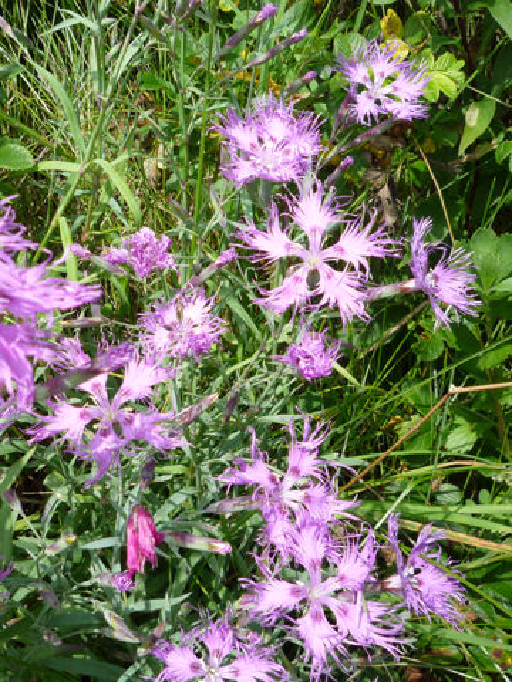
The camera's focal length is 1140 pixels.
Now find how far the narrow green leaf located at (66, 108) is from the flower cluster located at (332, 563).
Answer:
0.191 m
Tell me which of the magenta flower bud located at (141, 539) and the narrow green leaf located at (66, 108) sits nearer to the lens.
Answer:
the magenta flower bud
Determine whether the flower cluster located at (332, 563) is positioned at a distance of less than 0.26 m from the camera.
Answer:
nope
Let me know the depth of the point at (169, 348).
Answer:
0.365 m
